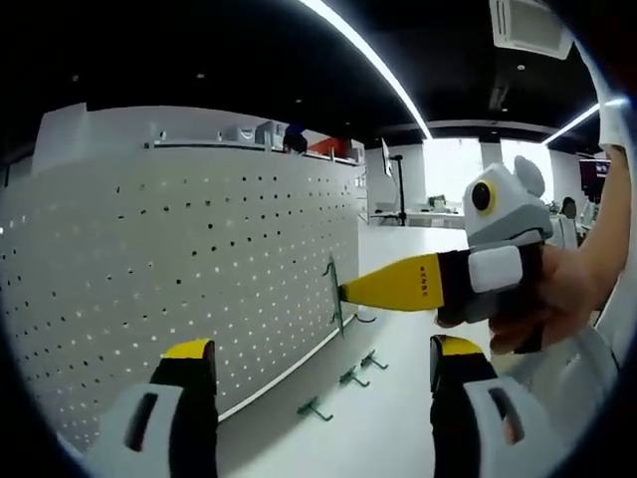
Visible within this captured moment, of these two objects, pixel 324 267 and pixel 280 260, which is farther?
pixel 324 267

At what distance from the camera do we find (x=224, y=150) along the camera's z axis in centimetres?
21.5

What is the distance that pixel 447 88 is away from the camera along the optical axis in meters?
2.400

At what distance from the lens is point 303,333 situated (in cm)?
36.0

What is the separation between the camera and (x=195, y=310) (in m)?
0.201

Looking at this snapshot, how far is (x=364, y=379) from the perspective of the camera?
30.5cm

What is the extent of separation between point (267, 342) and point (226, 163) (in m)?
0.258

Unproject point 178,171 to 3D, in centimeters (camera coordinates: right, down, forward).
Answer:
(-14.9, -7.5, 17.4)

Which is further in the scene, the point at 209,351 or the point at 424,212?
the point at 424,212

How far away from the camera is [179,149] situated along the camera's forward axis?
16.9cm

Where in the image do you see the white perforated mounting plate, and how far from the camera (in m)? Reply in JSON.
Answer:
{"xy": [179, 270], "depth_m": 0.186}

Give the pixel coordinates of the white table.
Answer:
(398,418)

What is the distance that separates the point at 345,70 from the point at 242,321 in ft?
10.750

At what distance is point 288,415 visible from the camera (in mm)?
237

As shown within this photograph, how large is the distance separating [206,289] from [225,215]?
89 mm

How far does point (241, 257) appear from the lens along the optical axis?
0.251 metres

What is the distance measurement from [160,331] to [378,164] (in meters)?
5.412

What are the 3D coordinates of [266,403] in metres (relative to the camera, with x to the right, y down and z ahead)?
(-0.089, 0.259, 0.259)

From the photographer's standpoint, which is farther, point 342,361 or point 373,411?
point 342,361
